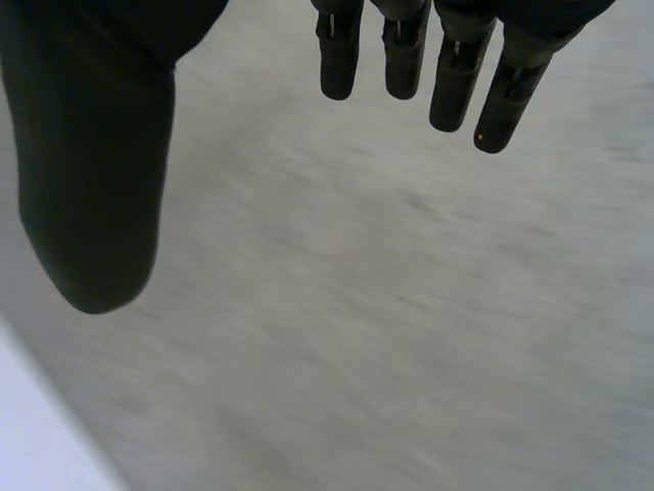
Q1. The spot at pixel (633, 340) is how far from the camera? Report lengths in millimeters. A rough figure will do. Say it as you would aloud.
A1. five hundred twenty-four millimetres

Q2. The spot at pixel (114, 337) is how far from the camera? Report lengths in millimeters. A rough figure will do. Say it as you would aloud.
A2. five hundred ninety-five millimetres

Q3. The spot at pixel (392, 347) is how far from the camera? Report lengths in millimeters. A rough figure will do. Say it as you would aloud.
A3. five hundred fifty-two millimetres

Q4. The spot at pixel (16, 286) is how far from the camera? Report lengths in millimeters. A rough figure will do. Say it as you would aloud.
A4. six hundred thirty-five millimetres

